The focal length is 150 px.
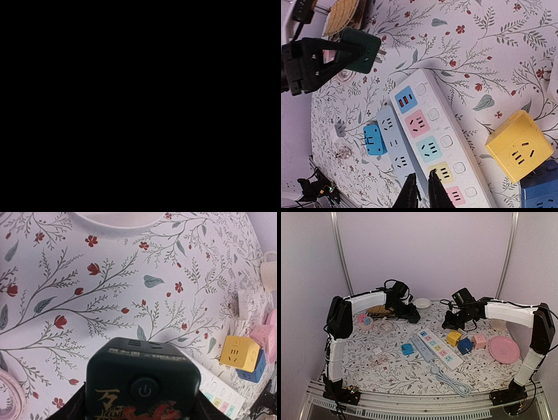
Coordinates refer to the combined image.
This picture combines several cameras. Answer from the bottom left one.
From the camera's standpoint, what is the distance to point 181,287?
21.9 centimetres

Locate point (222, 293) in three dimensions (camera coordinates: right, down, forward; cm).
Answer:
(16.9, -4.0, 26.0)

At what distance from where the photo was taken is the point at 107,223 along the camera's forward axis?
17.6 cm

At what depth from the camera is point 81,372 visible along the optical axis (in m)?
0.161

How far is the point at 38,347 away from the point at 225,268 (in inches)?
14.09

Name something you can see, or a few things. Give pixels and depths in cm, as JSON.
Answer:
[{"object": "dark green cube adapter", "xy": [142, 379], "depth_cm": 5.9}]

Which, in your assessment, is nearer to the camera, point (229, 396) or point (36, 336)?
point (36, 336)

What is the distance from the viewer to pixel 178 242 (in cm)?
22.1

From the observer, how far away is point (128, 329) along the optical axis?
18.5 centimetres

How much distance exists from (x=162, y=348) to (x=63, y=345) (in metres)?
0.119

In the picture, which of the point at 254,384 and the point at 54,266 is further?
the point at 254,384

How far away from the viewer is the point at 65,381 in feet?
0.499

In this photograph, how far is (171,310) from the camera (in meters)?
0.210

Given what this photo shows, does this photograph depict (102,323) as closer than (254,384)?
Yes

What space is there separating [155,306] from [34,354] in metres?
0.168

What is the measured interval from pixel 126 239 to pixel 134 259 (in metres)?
0.033

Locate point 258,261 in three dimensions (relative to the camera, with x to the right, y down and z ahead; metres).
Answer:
(0.418, -0.182, 0.366)

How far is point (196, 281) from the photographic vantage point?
0.760 ft
